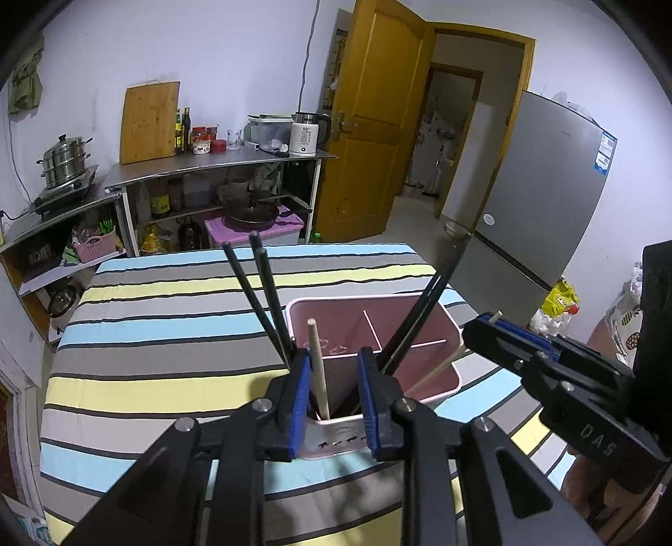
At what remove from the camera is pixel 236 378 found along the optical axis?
28.0cm

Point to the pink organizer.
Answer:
(443,354)

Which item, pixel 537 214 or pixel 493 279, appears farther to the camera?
pixel 493 279

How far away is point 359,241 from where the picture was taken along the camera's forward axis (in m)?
2.07

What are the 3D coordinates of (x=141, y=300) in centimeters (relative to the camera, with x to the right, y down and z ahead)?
(-30.8, 1.9, 33.6)

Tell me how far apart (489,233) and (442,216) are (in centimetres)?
208.5

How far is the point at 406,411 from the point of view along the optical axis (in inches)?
2.99

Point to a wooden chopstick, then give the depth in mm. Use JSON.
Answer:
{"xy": [317, 370], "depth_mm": 126}

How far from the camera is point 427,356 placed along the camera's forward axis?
0.23 m

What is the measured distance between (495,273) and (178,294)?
1223 mm

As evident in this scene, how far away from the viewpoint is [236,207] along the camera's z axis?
1.28 m

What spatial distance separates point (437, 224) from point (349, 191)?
157.1 cm

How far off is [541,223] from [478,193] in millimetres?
1944

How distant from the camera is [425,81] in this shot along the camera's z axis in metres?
1.40

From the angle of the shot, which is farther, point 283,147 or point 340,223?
point 340,223

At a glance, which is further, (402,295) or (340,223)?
(340,223)

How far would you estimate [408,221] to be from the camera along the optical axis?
2635 millimetres

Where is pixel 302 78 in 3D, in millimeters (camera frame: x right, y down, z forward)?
(-193, -1361, 1261)

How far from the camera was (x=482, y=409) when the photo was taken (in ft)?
0.95
